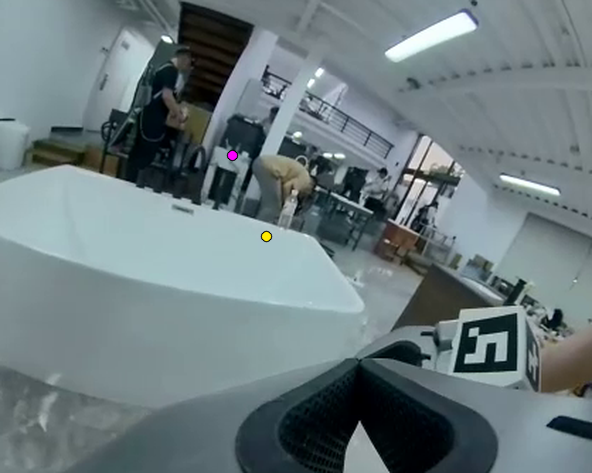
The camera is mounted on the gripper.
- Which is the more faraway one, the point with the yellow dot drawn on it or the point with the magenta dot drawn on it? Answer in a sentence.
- Of the point with the yellow dot drawn on it and the point with the magenta dot drawn on it, the camera is farther from the point with the magenta dot drawn on it.
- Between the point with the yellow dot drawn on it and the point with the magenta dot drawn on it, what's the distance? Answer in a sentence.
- The real-world distance between the point with the yellow dot drawn on it and the point with the magenta dot drawn on it is approximately 74.5 inches.
